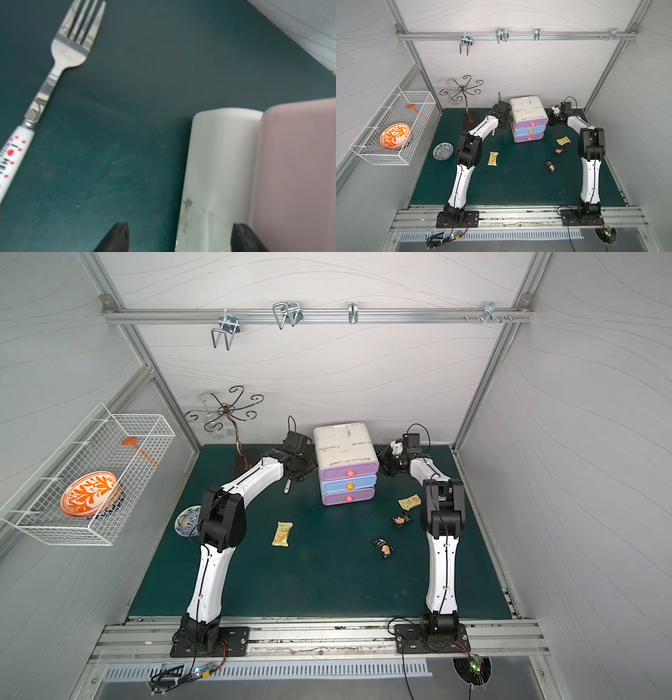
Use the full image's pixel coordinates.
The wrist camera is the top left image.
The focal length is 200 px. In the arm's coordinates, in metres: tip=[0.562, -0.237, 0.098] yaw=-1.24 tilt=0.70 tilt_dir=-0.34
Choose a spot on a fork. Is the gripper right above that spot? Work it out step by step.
Fork: at (70, 50)
Going straight down, the gripper lands at: (134, 193)
Gap right in the image: about -0.050 m
Gap up in the image: about 0.107 m
Image right, in the arm's axes = (cos(yaw), sin(yaw)) = (cos(-1.24), sin(-1.24)) = (0.325, -0.946)
Image up, in the arm's axes = (-sin(yaw), cos(yaw)) = (0.946, 0.325)
Move = gap right * image right + gap up * image up = -0.050 * (0.325, -0.946) + 0.107 * (0.946, 0.325) = (0.085, 0.082) m
Goal = tip + move = (0.562, -0.237) + (0.085, 0.082) = (0.647, -0.155) m
Distance to move = sqrt(0.085^2 + 0.082^2) = 0.118 m
Lined up (within 0.02 m)? 0.118 >= 0.02, so no
